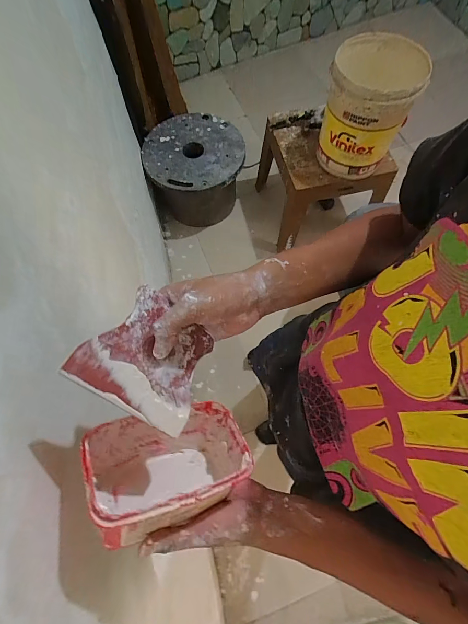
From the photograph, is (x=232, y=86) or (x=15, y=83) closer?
(x=15, y=83)

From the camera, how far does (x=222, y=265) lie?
1.754 meters

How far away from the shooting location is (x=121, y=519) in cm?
26.1

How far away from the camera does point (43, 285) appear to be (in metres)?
0.387

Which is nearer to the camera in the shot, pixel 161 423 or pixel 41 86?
pixel 161 423

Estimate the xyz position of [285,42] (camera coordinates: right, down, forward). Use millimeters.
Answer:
(358, -1876, 2222)

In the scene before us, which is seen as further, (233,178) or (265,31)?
(265,31)

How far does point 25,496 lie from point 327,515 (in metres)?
0.303

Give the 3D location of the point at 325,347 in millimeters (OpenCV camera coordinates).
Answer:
(94, 37, 328)

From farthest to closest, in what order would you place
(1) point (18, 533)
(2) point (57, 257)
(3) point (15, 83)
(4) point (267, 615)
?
(4) point (267, 615) → (3) point (15, 83) → (2) point (57, 257) → (1) point (18, 533)

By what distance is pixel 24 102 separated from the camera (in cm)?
84.0

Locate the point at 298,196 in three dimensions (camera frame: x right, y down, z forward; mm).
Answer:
(270, -484, 1337)

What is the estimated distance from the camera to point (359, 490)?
34.8 cm

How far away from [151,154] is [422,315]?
4.939 feet

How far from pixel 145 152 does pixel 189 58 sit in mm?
912

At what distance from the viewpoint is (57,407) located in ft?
1.167

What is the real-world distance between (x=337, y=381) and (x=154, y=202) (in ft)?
4.768

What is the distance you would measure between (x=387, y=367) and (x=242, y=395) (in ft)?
4.067

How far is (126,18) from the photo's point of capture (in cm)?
102.0

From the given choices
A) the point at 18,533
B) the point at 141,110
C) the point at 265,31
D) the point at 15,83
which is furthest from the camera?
the point at 265,31

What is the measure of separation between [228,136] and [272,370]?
4.212 ft

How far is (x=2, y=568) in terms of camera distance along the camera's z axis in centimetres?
24.0

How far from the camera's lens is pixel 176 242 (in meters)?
1.736
